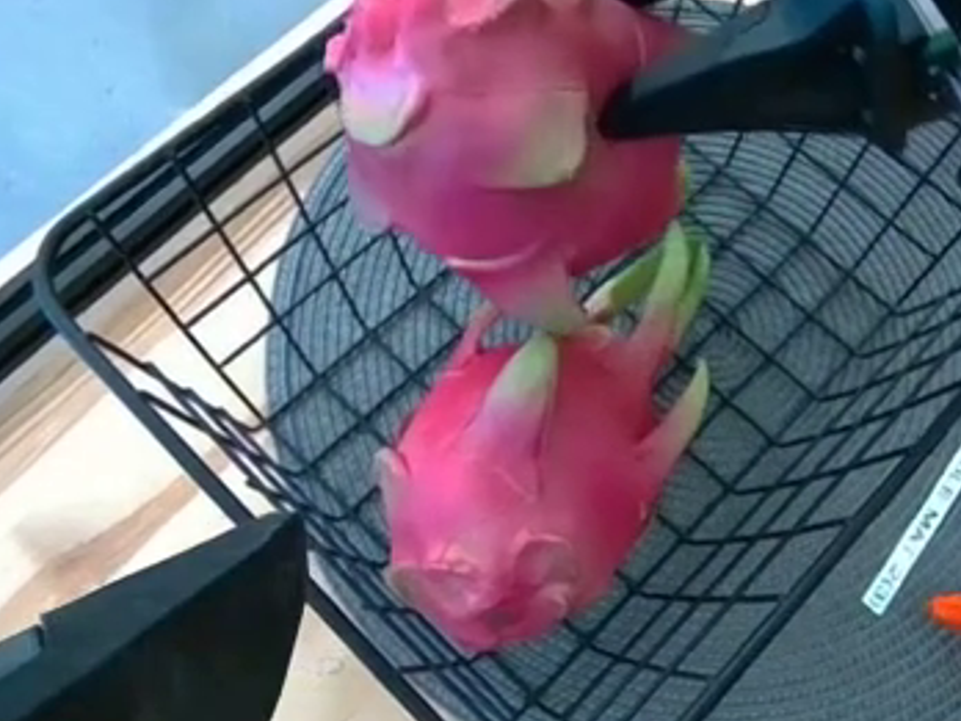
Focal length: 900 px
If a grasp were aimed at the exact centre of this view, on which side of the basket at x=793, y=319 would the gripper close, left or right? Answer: left
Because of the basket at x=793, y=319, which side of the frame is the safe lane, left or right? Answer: left
